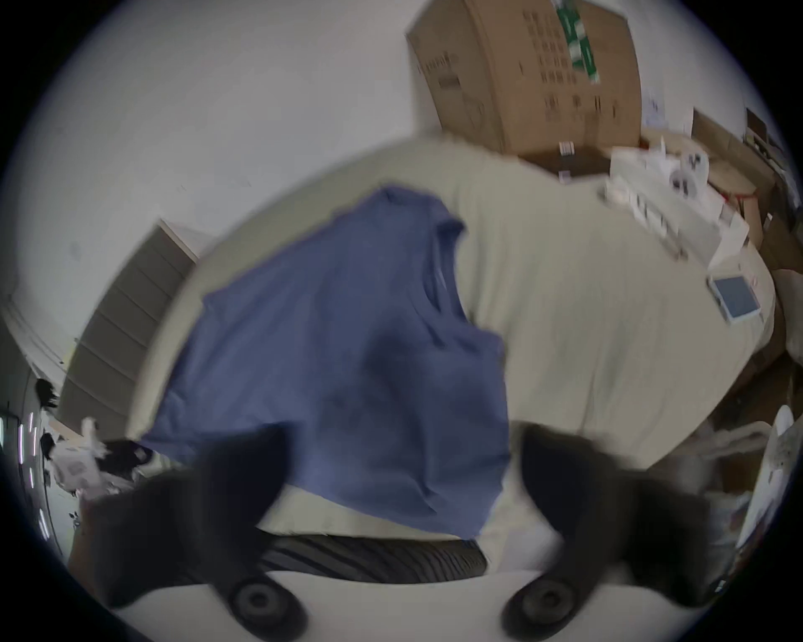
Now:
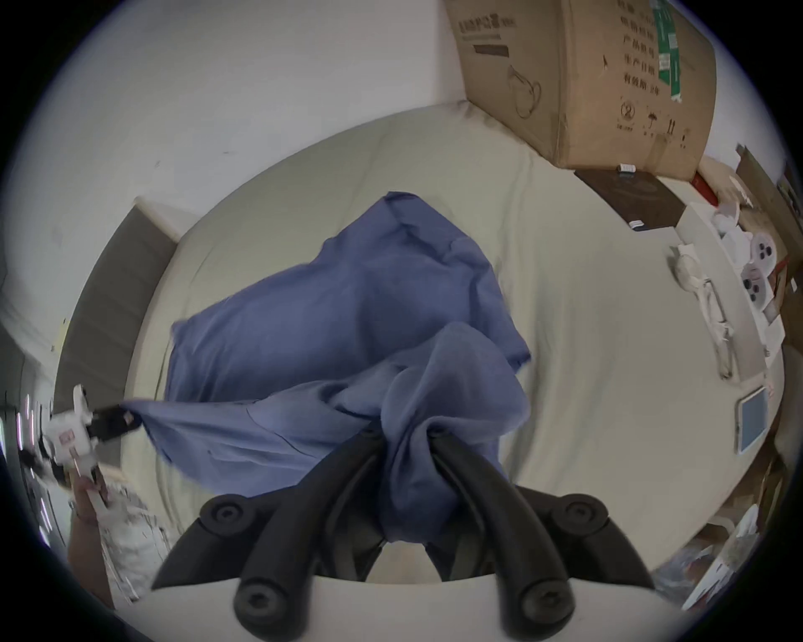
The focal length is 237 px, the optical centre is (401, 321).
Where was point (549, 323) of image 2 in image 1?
[488, 233]
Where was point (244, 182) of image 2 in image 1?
[258, 208]
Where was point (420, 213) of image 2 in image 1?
[397, 193]
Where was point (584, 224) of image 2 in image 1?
[518, 182]
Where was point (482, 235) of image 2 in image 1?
[441, 200]
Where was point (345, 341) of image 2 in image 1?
[345, 269]
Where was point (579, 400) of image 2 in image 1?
[519, 268]
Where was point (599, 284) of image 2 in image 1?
[529, 209]
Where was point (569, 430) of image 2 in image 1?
[516, 286]
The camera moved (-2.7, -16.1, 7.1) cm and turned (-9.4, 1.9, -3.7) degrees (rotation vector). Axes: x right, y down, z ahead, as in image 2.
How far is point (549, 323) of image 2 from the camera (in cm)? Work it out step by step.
Match in image 1: (488, 233)
Lens distortion: too large to triangulate
Depth by eye: about 20.4 cm
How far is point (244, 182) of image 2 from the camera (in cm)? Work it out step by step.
Match in image 1: (258, 208)
Lens distortion: too large to triangulate
Depth by eye: about 76.3 cm
